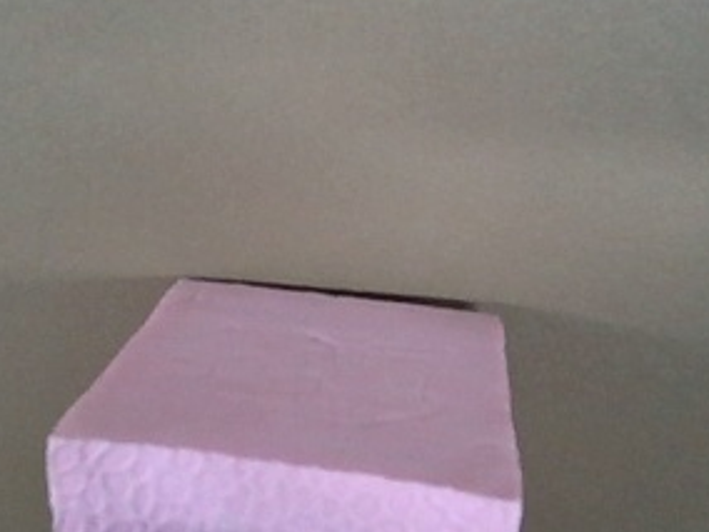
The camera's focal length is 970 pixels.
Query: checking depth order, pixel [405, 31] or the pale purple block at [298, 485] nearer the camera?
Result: The pale purple block at [298, 485].
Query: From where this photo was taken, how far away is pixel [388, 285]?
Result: Around 0.18 m.
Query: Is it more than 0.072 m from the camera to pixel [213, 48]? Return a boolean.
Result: True
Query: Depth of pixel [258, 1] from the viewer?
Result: Around 0.16 m.
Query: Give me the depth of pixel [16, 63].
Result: Around 0.16 m.
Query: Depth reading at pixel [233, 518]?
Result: Around 0.12 m.
